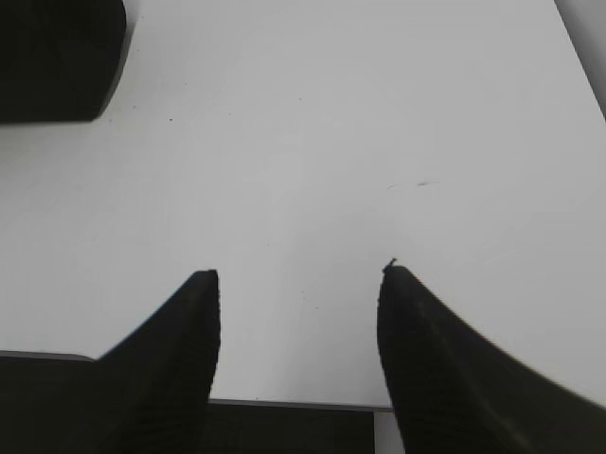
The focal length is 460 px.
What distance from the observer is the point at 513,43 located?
460mm

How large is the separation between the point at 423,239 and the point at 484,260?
0.147 ft

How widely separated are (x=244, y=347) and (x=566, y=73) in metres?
0.380

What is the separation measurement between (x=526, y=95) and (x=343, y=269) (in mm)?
243

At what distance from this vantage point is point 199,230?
0.359 meters

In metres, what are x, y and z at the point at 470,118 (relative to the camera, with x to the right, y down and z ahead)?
(0.145, -0.080, 0.411)

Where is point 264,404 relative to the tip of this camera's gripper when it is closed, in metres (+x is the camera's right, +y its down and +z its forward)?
(-0.024, 0.096, 0.171)

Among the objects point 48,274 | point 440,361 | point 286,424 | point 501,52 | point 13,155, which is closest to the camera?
point 440,361

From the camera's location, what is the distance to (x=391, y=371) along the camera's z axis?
109mm

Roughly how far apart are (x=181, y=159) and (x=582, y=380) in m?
0.334

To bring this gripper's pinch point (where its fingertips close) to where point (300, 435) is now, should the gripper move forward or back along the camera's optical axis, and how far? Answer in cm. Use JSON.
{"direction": "forward", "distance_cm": 16.4}

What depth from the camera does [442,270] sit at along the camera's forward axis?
33.6 centimetres

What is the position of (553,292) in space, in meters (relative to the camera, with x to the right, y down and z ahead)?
(0.172, 0.058, 0.325)

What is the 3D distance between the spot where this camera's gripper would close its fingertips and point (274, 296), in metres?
0.212

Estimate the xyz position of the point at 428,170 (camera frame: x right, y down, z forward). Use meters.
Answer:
(0.101, -0.032, 0.383)

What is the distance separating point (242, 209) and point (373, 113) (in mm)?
149

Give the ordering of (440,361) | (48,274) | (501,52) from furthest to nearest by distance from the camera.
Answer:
(501,52) → (48,274) → (440,361)

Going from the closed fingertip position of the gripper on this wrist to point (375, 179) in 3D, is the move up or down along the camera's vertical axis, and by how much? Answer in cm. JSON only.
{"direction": "up", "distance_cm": 5.1}

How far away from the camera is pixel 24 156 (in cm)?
40.5

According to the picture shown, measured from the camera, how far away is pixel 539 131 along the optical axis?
0.401 metres

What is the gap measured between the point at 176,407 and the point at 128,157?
352mm

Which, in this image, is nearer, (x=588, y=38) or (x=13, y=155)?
(x=13, y=155)

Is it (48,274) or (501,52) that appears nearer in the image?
(48,274)

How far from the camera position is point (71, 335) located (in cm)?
31.8

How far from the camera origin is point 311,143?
0.402 metres

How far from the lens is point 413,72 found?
444 millimetres
